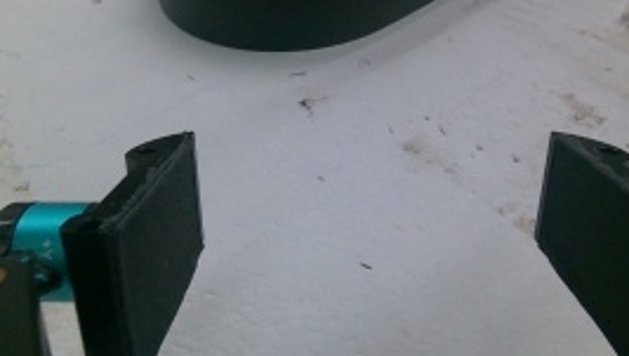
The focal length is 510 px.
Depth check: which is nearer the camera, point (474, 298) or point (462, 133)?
point (474, 298)
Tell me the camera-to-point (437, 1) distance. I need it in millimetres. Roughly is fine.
around 277 mm
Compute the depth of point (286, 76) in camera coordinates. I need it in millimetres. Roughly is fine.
around 237 mm
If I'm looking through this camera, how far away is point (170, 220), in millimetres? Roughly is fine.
around 92 mm
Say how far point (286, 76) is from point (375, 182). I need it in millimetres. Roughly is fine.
around 76 mm
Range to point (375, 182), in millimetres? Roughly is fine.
around 190 mm
